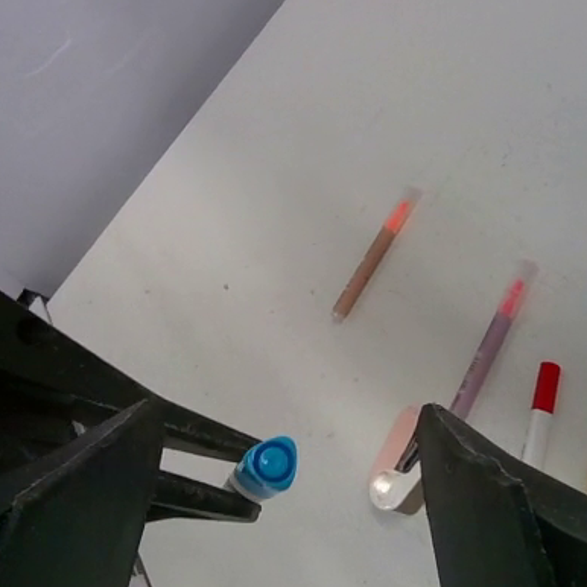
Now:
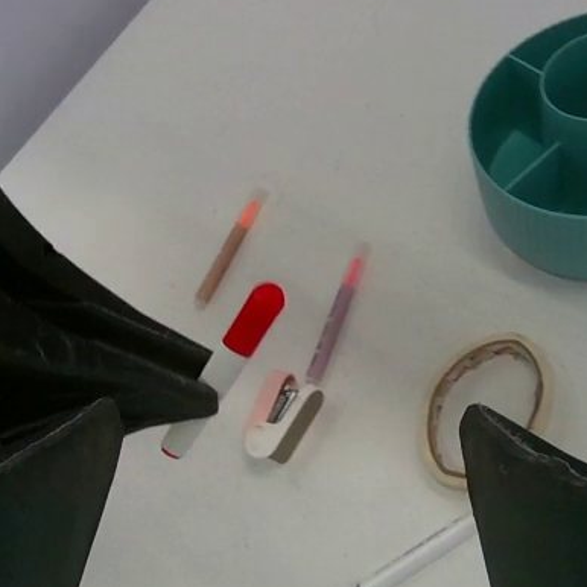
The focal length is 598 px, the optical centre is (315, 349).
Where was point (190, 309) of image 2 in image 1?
[327, 321]
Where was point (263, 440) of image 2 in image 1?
[390, 490]
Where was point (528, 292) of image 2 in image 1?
out of view
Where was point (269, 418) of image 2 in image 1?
[398, 466]
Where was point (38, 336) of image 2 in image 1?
moved
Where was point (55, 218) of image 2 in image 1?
[206, 208]
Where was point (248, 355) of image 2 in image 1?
moved
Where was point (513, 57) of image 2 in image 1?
out of view
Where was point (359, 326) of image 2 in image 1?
[514, 365]
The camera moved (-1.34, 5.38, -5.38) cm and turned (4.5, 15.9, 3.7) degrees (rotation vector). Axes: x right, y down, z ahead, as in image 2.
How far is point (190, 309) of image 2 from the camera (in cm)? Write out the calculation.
Match in image 1: (327, 321)
Lens distortion: small
Without the rotation = (327, 321) rotated by (-4.5, -15.9, -3.7) degrees = (157, 373)
Parallax in y = 373 - 309 = 64 px
Pixels from centre = 373 - 349 = 24 px
Depth = (focal length × move down - pixels from centre × move ahead) / parallax = (598 × 5.38 - 24 × (-5.38)) / 64 = (3217.24 - (-129.12)) / 64 = 3346.36 / 64 = 52.3 cm
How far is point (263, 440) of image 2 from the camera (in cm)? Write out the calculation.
Match in image 1: (390, 490)
Lens distortion: small
Without the rotation = (390, 490) rotated by (-4.5, -15.9, -3.7) degrees = (234, 541)
Parallax in y = 541 - 440 = 101 px
Pixels from centre = 541 - 349 = 192 px
Depth = (focal length × move down - pixels from centre × move ahead) / parallax = (598 × 5.38 - 192 × (-5.38)) / 101 = (3217.24 - (-1032.96)) / 101 = 4250.2 / 101 = 42.1 cm
